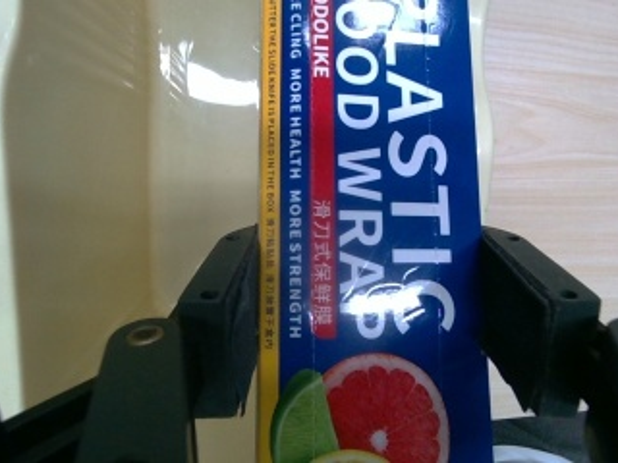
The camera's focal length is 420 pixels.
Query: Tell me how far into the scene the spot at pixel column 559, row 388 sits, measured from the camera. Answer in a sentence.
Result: The distance from the camera to the spot at pixel column 559, row 388 comes out to 7.2 centimetres.
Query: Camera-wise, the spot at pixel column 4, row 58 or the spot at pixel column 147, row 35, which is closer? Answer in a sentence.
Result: Of the spot at pixel column 4, row 58 and the spot at pixel column 147, row 35, the camera is closer to the spot at pixel column 4, row 58.
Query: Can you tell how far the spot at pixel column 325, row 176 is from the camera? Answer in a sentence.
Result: The camera sees the spot at pixel column 325, row 176 at a depth of 9.3 centimetres.
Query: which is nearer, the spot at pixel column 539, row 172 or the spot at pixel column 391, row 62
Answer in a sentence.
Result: In the comparison between the spot at pixel column 539, row 172 and the spot at pixel column 391, row 62, the closer to the camera is the spot at pixel column 391, row 62.
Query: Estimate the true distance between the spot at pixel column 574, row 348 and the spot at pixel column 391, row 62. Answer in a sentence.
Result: The Euclidean distance from the spot at pixel column 574, row 348 to the spot at pixel column 391, row 62 measures 7.1 centimetres.
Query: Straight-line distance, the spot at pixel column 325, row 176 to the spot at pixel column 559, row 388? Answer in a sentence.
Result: A string stretched from the spot at pixel column 325, row 176 to the spot at pixel column 559, row 388 would measure 6.1 centimetres.
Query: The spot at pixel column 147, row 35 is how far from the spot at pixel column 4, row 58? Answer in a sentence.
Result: The spot at pixel column 4, row 58 and the spot at pixel column 147, row 35 sit about 14.5 centimetres from each other.
